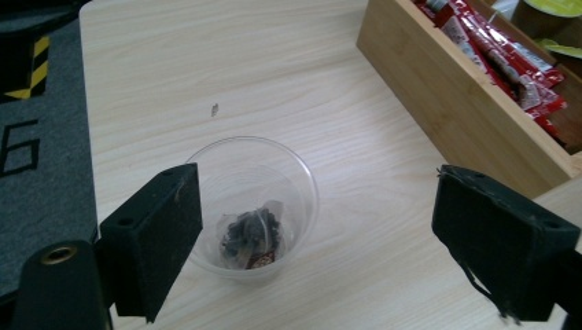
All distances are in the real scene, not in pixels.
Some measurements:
From the spot at pixel 479,311 to the spot at pixel 67,84 it is 139.8 centimeters.
Straight-line distance, the spot at pixel 113,237 to the spot at pixel 475,238: 8.9 centimeters.
From where the picture was taken, the spot at pixel 450,66 is about 23.7 centimeters away.
